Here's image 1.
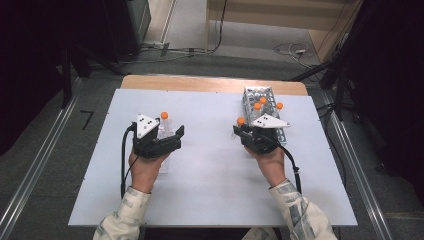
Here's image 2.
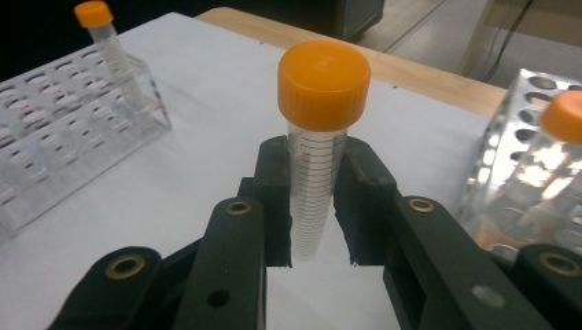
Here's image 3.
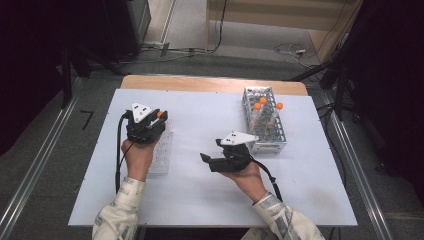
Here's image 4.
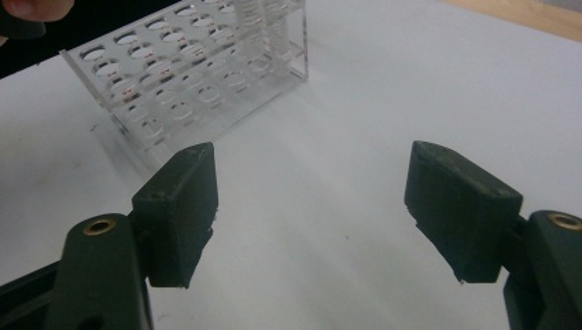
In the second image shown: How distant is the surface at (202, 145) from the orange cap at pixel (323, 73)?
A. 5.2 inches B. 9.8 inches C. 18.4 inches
B. 9.8 inches
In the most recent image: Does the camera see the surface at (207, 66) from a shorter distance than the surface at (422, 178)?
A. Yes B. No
B. No
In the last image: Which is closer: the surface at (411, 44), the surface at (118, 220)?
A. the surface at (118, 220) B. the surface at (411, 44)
A. the surface at (118, 220)
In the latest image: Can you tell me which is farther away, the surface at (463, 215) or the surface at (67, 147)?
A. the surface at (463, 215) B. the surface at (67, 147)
B. the surface at (67, 147)
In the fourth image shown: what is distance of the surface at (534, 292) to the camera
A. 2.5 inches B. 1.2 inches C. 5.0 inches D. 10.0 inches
A. 2.5 inches
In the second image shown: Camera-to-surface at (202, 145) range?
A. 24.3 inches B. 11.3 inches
B. 11.3 inches
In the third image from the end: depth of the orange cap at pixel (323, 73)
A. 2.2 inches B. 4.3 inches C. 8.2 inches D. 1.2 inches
A. 2.2 inches
